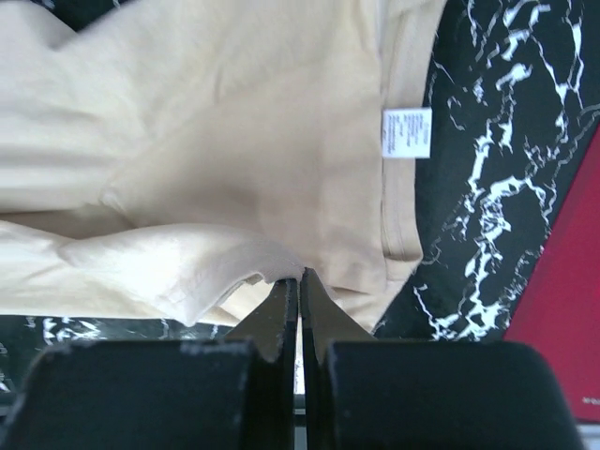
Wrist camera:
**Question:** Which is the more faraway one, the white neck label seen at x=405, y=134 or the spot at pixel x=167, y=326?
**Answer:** The spot at pixel x=167, y=326.

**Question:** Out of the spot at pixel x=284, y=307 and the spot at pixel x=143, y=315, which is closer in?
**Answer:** The spot at pixel x=284, y=307.

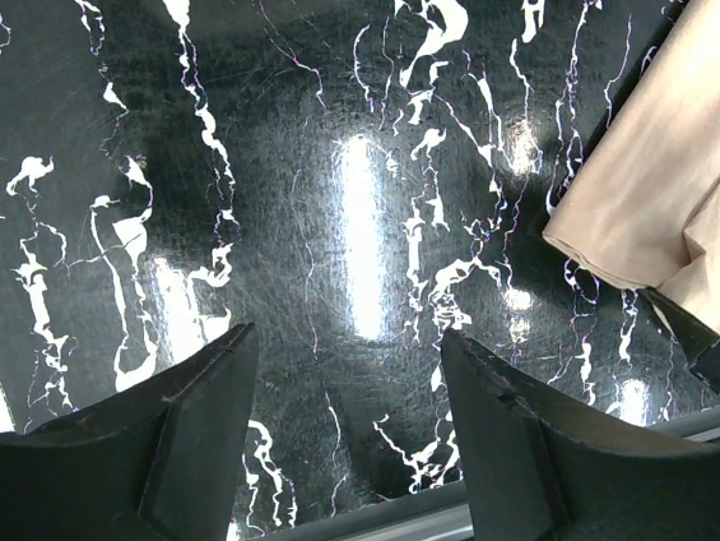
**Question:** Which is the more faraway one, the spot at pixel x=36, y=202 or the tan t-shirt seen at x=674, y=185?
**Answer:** The tan t-shirt seen at x=674, y=185.

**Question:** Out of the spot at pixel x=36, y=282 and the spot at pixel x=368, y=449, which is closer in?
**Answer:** The spot at pixel x=36, y=282.

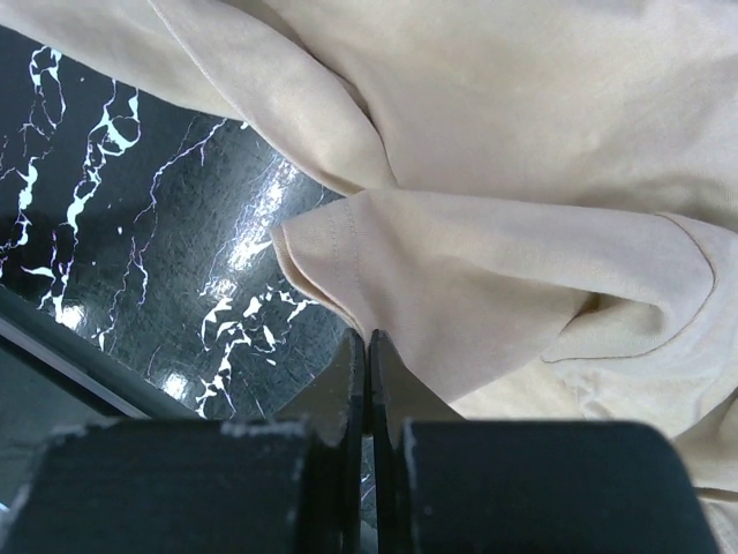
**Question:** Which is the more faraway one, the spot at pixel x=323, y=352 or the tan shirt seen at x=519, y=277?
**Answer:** The spot at pixel x=323, y=352.

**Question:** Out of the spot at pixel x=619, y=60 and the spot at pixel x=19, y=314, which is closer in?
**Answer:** The spot at pixel x=619, y=60.

